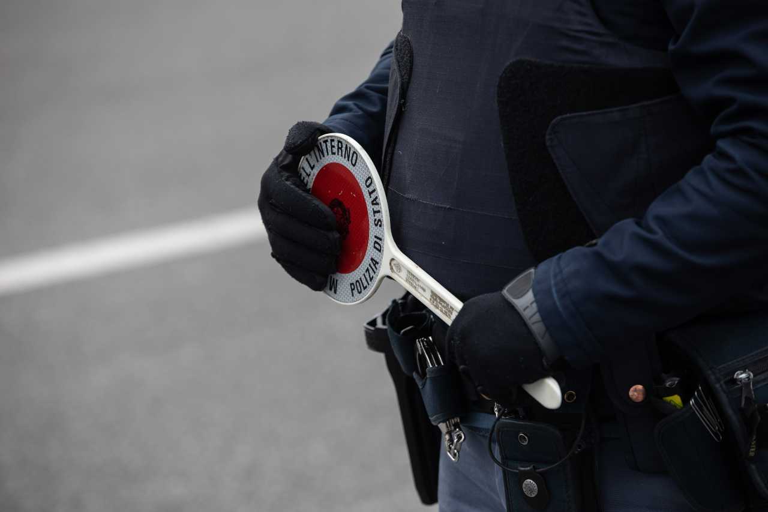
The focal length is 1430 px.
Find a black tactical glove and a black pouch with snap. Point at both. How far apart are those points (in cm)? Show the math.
Black tactical glove: pixel (299, 213), depth ≈ 130.3 cm
Black pouch with snap: pixel (531, 458), depth ≈ 122.7 cm
Gap across the image ≈ 29.4 cm
Depth gap = 130.3 − 122.7 = 7.6 cm
Total distance = √(gap across the image² + depth gap²) = √(29.4² + 7.6²) = 30.4 cm
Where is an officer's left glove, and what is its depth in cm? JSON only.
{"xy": [494, 347], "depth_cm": 114.5}
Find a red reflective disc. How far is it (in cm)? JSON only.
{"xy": [345, 211], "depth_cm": 130.6}
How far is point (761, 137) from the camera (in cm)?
106.6
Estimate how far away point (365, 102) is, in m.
1.423
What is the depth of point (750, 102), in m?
1.068
